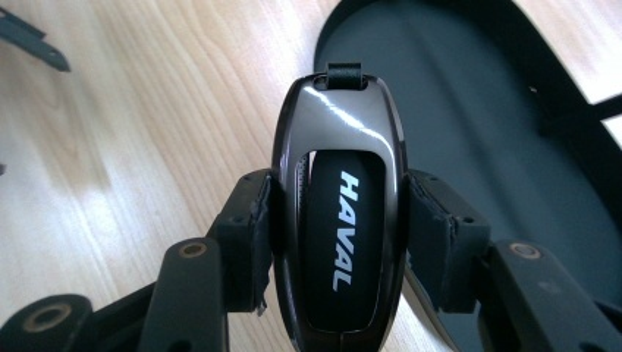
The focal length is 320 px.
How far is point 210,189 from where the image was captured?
22.4 cm

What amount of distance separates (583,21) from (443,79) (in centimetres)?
11.9

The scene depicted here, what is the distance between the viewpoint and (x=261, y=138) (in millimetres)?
229

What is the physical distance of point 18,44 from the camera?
173 millimetres

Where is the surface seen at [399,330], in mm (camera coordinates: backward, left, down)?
(-213, -60, 104)

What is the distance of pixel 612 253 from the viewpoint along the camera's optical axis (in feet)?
0.71

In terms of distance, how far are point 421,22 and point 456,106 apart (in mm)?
69

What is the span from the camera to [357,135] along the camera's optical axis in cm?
8.6

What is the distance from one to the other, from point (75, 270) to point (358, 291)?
0.22 metres

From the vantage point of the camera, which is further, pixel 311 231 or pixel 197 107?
pixel 197 107

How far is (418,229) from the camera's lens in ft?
0.27

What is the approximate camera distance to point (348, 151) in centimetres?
8.7

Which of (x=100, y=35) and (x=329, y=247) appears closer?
(x=329, y=247)

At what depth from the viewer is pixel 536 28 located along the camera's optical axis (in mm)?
212

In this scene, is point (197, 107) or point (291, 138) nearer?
point (291, 138)

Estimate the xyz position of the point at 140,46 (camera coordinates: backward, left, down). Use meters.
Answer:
(-0.238, 0.128, -0.097)

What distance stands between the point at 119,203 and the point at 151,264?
4.9 cm
